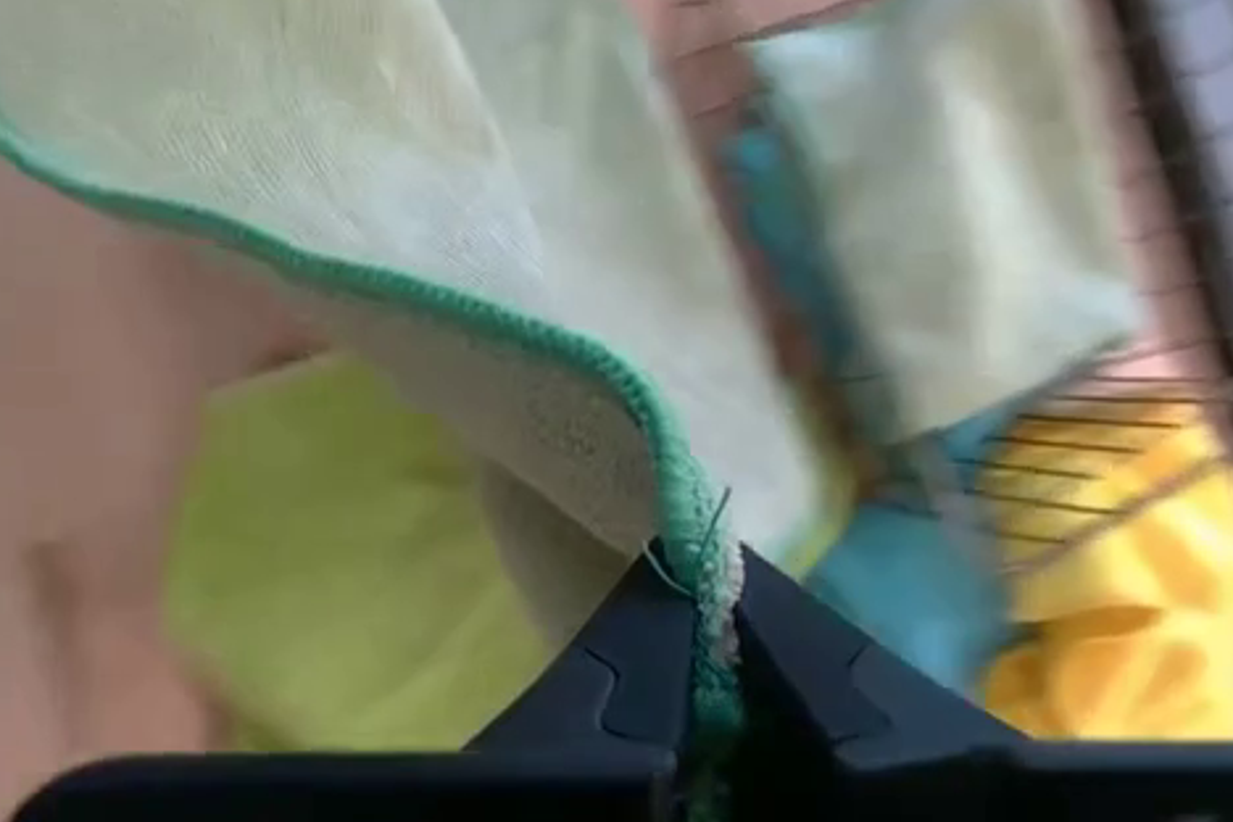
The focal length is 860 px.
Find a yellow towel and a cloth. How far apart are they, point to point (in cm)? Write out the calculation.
Yellow towel: pixel (1136, 609), depth ≈ 37.3 cm
Cloth: pixel (936, 119), depth ≈ 38.9 cm
Offset in the image plane ≈ 23.6 cm
Depth offset = 38.9 - 37.3 = 1.6 cm
Distance = √(offset in the image plane² + depth offset²) = √(23.6² + 1.6²) = 23.7 cm
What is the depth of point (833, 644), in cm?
7.4
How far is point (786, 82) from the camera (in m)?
0.403
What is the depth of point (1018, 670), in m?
0.384
